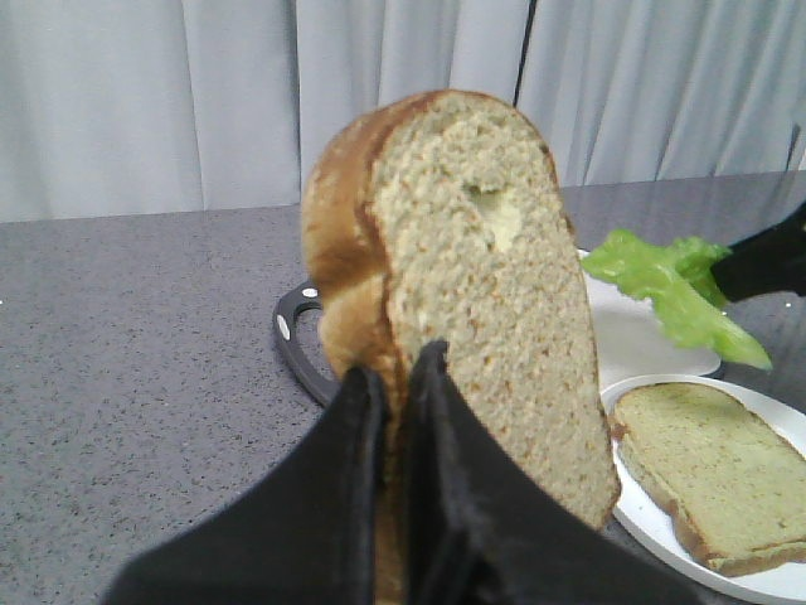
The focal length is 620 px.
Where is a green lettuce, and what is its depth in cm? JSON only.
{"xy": [670, 276], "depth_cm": 43.8}
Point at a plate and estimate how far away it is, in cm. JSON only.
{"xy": [751, 585], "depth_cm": 33.0}
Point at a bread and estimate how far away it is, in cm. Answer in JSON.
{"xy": [707, 459], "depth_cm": 39.0}
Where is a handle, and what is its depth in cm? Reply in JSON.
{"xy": [304, 299], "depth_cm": 55.4}
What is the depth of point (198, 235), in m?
0.68
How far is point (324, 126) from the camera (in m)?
0.73
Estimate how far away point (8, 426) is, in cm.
40.7
